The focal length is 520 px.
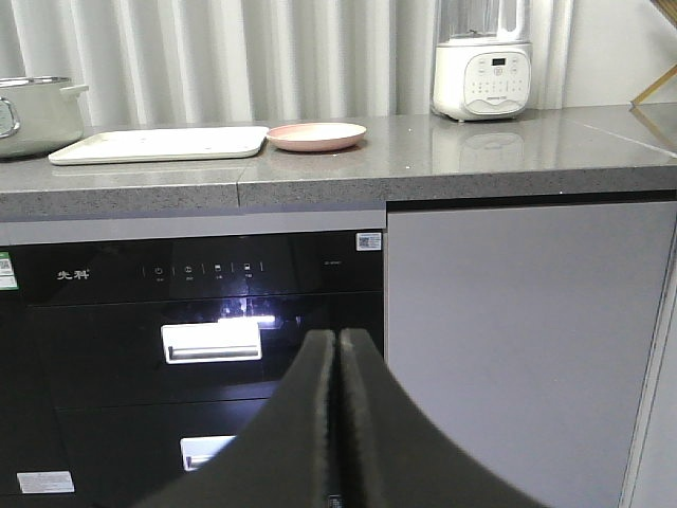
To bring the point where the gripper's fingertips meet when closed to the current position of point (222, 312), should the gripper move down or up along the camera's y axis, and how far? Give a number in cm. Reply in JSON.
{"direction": "down", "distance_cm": 9.3}

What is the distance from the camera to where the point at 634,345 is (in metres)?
0.912

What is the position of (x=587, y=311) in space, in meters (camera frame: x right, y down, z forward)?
(0.415, 0.121, 0.884)

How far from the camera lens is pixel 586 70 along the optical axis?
1344 millimetres

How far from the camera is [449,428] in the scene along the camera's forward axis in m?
0.974

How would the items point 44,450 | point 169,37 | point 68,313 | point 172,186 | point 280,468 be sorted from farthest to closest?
point 169,37 → point 44,450 → point 68,313 → point 172,186 → point 280,468

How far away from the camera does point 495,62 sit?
1134 millimetres

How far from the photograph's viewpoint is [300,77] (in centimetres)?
136.0

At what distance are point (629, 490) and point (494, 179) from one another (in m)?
0.708

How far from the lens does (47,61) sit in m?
1.349

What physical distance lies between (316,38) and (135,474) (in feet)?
3.471

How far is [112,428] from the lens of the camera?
0.960m

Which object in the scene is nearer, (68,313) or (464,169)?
(464,169)

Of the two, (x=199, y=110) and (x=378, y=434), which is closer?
(x=378, y=434)

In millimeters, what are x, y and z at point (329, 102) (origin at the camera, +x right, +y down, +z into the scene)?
(-23, -357, 1378)

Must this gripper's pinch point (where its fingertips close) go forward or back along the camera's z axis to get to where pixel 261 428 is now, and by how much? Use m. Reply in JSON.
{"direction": "back", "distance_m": 0.043}

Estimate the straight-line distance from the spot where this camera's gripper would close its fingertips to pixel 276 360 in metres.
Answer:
0.822

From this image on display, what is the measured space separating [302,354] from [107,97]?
1.457 metres

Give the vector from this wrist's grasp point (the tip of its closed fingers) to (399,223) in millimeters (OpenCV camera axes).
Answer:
(95, -53, 702)

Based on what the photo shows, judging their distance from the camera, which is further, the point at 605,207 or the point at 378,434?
the point at 605,207

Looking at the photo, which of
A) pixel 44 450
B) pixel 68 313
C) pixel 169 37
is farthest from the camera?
pixel 169 37

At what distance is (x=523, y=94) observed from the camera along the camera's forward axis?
116.6 centimetres

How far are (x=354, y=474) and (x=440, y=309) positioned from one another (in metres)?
0.824

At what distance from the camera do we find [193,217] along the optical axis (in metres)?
0.809

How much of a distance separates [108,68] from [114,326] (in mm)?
783

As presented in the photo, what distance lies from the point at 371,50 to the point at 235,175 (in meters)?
0.693

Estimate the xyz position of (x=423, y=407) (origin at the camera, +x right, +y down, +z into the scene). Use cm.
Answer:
(15.4, 30.6, 95.6)
